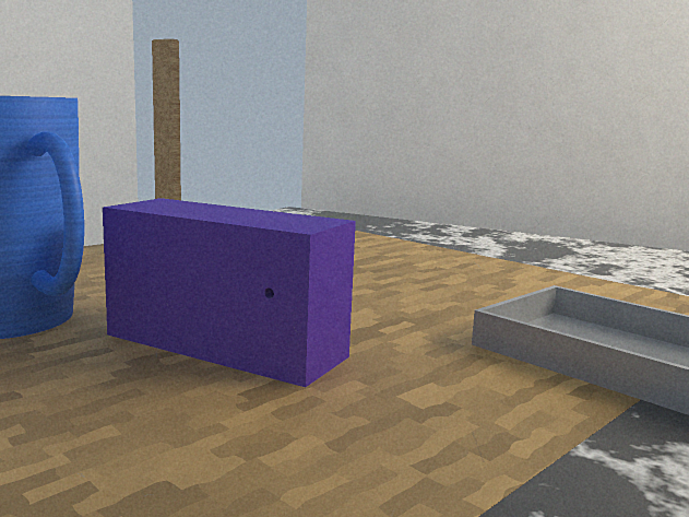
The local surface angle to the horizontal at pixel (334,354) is 90°.
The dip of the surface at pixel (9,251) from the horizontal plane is 85°.
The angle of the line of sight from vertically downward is 77°.
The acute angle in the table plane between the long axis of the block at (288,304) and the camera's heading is 64°.
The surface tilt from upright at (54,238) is 5°.
